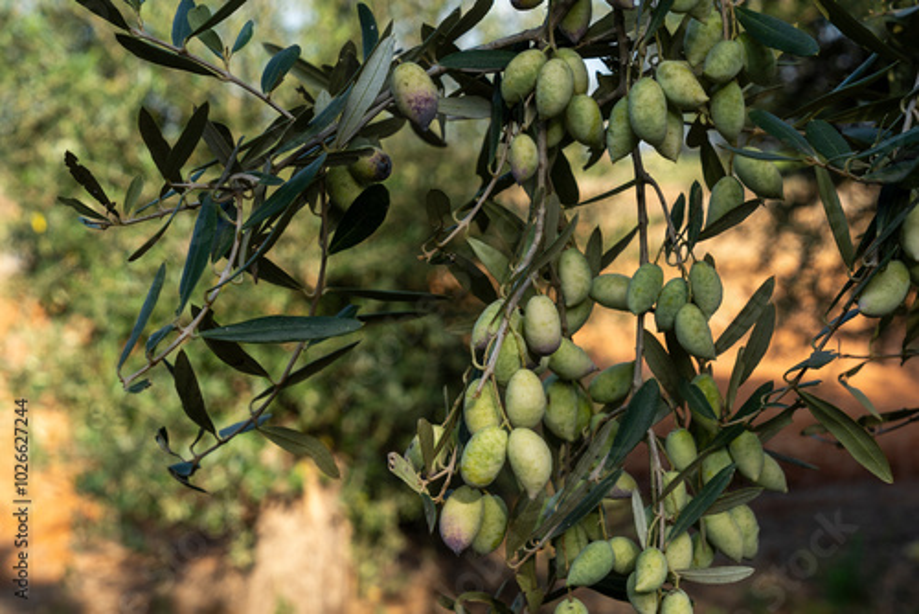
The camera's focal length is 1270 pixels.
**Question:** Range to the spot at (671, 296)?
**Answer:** 19.5 inches

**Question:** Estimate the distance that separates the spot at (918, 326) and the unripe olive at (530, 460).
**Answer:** 9.8 inches

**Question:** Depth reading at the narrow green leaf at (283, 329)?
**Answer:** 19.3 inches

